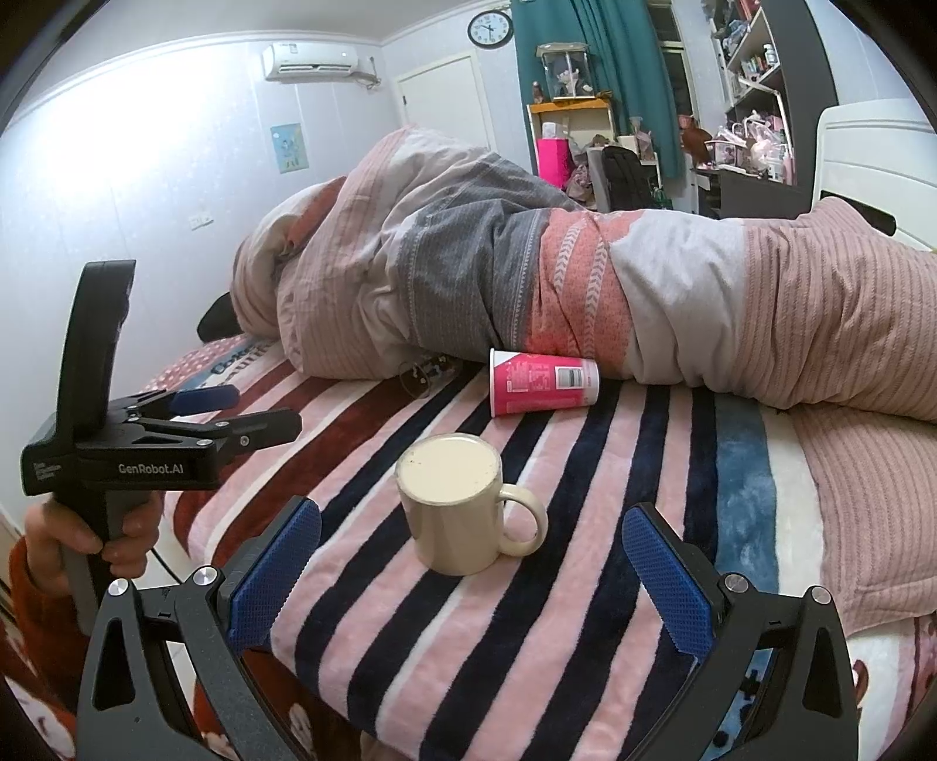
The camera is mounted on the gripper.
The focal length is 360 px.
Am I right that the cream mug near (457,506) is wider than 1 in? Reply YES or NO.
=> YES
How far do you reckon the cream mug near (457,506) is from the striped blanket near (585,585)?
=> Taking depth into account, the cream mug near (457,506) and the striped blanket near (585,585) are 4.9 in apart.
